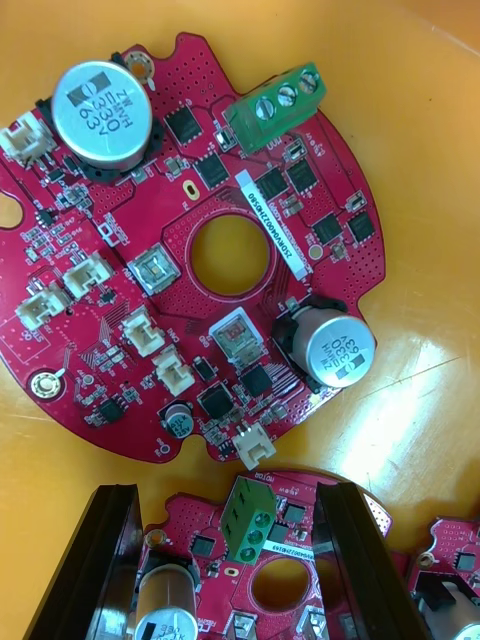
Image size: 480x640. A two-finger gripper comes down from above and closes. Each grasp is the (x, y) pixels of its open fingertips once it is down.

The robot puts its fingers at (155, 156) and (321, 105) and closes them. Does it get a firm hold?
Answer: No

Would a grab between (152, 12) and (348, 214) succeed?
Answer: Yes

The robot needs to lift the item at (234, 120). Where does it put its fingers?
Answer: [[234, 38], [300, 188]]

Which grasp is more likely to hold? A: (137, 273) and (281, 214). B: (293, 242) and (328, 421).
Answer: B

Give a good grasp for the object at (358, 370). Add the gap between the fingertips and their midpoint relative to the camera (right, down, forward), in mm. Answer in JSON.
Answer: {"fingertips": [[270, 404], [357, 262]], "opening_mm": 39, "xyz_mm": [20, 6, 93]}

